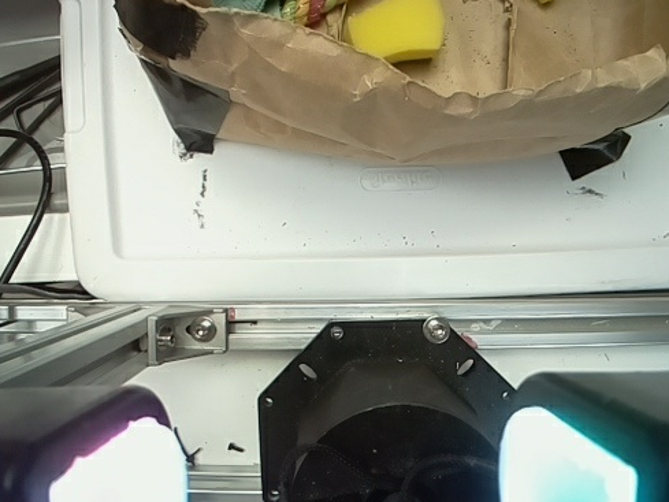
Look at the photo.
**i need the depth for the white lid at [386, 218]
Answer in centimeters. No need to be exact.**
27 cm

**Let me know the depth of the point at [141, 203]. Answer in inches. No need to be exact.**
11 in

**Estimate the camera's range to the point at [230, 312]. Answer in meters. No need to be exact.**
0.27 m

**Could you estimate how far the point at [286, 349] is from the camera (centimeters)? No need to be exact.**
28 cm

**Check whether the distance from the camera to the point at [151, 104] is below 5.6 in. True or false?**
false

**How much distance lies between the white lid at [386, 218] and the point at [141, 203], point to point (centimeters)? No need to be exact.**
15 cm

